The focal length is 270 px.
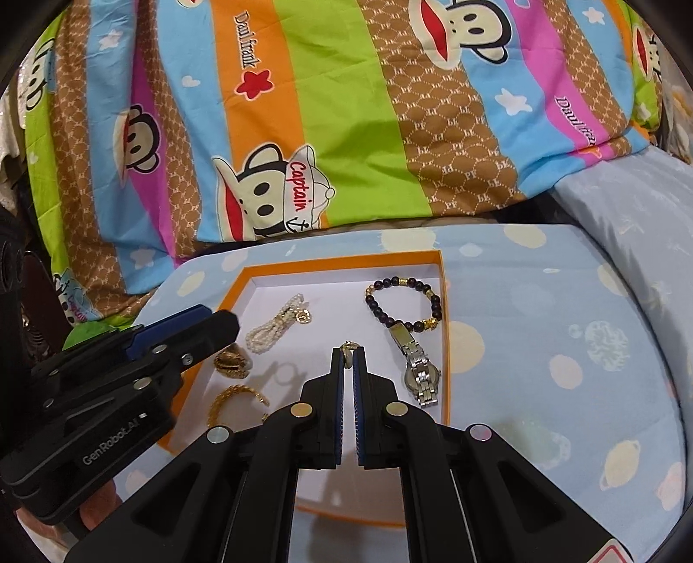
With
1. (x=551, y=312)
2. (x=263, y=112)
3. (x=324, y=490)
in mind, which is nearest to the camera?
(x=324, y=490)

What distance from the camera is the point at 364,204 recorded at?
0.384 m

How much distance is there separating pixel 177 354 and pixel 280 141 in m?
0.395

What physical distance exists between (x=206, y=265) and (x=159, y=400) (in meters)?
0.364

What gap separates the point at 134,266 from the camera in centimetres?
48.1

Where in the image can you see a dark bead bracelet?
[403,303]

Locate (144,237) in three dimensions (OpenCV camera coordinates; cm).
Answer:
(-46.6, -12.3, 47.6)

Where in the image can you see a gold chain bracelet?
(235, 405)

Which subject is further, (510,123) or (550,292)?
(510,123)

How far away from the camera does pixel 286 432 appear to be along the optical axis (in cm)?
6.9

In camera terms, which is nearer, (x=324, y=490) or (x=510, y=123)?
(x=324, y=490)

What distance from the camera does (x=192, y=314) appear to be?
139 mm

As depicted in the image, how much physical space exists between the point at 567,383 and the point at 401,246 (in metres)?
0.209

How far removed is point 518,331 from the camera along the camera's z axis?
0.575ft

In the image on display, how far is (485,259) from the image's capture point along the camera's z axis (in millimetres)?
238

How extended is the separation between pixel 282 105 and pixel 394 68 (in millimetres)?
194

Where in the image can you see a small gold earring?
(347,347)

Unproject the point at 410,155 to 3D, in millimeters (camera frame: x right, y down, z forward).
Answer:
(92, -201, 354)

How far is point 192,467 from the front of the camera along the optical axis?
50mm

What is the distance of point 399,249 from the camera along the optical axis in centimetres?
27.8
